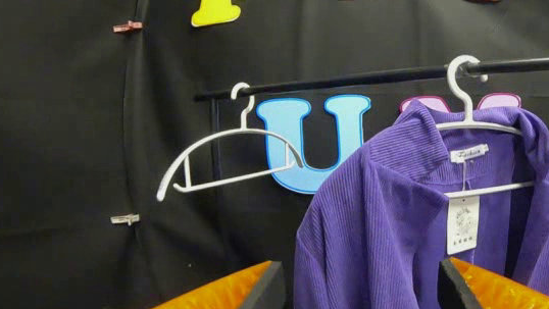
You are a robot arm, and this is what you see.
<question>Estimate the depth separation of the spot at (318, 27) relative to the purple corduroy jacket located at (413, 249).</question>
<answer>19.2 inches</answer>
<question>Estimate the depth separation of the spot at (255, 228) relative to the spot at (336, 120).</question>
<answer>5.3 inches</answer>
<question>which is deeper the spot at (130, 4) or the spot at (334, 269)</question>
<answer>the spot at (130, 4)</answer>
<question>For the log: distance between the purple corduroy jacket located at (413, 249) and the spot at (171, 259)?</question>
<answer>38.3 inches</answer>
<question>I'd like to know the distance between the spot at (318, 27) and the spot at (130, 4).</question>
<answer>28.4 inches</answer>
<question>Distance from the spot at (336, 120) to the spot at (255, 228)?</question>
<answer>18.3 inches</answer>
